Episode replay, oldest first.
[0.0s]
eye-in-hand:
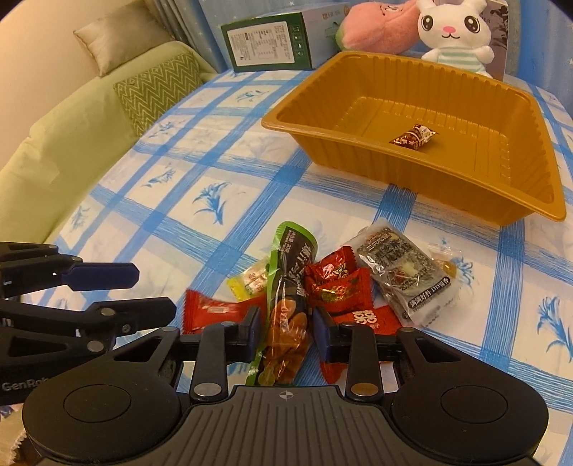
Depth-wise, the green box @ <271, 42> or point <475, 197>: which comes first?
point <475, 197>
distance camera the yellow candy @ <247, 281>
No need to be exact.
about 20 cm
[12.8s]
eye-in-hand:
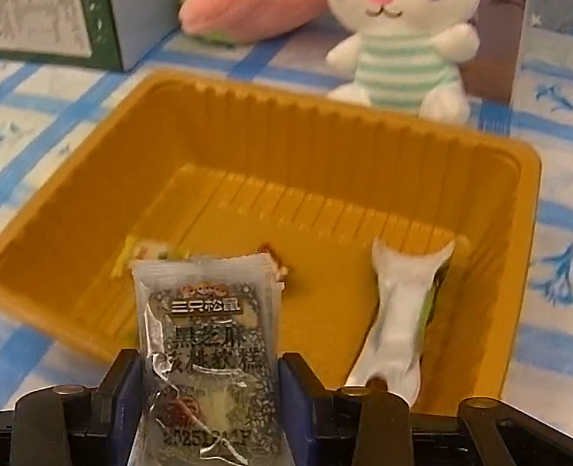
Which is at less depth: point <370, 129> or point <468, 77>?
point <370, 129>
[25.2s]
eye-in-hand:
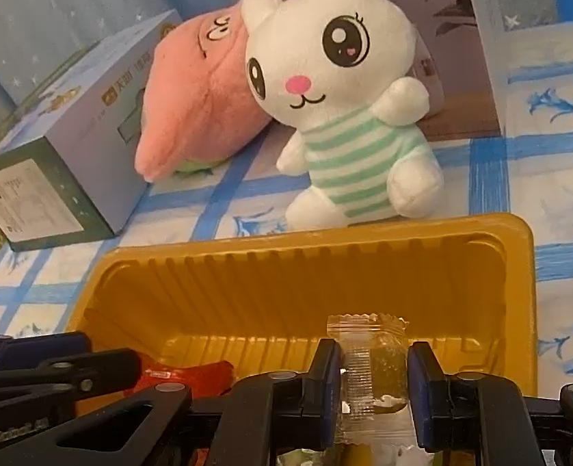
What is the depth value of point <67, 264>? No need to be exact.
about 50 cm
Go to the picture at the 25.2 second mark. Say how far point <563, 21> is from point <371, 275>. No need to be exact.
about 40 cm
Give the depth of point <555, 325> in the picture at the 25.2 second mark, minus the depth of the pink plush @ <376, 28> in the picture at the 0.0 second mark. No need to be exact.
-10 cm
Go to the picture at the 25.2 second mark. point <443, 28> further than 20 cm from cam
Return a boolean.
true
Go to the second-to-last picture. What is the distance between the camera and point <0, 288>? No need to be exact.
about 28 cm
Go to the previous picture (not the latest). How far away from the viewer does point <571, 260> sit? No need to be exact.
about 35 cm
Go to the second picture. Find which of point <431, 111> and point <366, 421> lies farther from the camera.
point <431, 111>
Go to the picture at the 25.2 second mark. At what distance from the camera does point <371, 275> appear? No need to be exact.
about 25 cm
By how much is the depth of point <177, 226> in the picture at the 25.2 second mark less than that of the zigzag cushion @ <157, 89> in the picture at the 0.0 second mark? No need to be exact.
48 cm
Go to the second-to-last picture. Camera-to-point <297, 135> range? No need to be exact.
about 38 cm
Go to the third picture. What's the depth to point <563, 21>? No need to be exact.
about 45 cm
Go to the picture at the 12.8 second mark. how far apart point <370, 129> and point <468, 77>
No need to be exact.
about 18 cm
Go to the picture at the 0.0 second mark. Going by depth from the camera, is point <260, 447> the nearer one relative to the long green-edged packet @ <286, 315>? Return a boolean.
true
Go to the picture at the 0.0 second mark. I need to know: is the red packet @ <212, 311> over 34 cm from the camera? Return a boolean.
false
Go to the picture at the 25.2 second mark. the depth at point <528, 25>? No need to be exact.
about 47 cm
